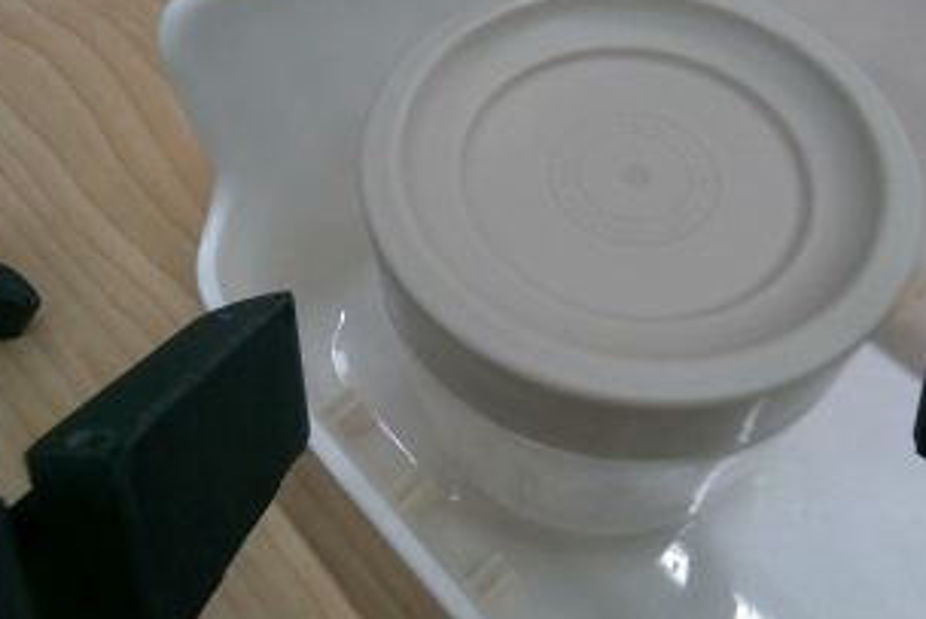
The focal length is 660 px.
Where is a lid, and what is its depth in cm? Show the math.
Location: (644, 175)
Endpoints: (425, 40), (855, 345)
Size in pixels = √((855 - 425)² + (345 - 40)²) = 527 px
Physical size ≈ 7.6 cm
Depth = focal length · physical size / size in pixels = 660 · 7.6 / 527 = 9.5 cm
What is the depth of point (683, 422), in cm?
7.8
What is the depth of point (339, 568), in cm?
14.8
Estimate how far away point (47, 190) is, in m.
0.201
